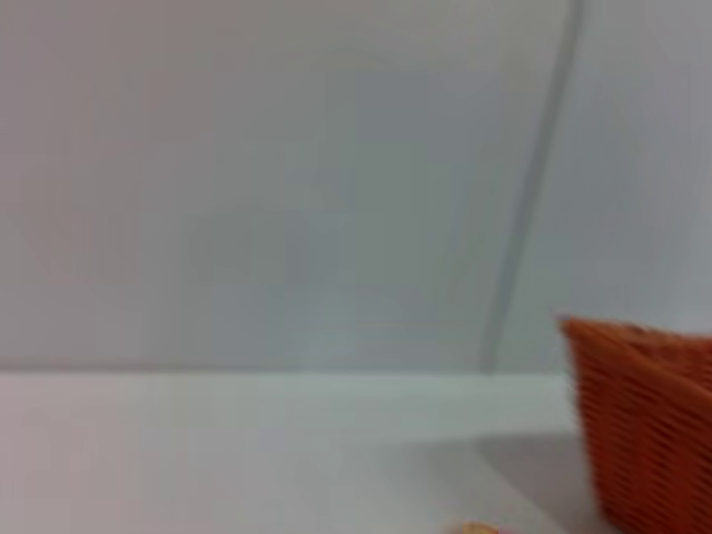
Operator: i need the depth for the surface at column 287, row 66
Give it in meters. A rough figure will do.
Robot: 0.34 meters
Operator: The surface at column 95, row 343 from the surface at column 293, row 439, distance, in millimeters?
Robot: 119 millimeters
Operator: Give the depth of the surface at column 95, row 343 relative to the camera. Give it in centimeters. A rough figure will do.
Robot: 36 centimeters
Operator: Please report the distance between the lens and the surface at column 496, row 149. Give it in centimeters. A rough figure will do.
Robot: 40 centimeters
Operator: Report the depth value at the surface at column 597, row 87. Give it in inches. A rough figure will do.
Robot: 16 inches
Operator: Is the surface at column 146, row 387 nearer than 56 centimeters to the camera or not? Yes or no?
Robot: Yes
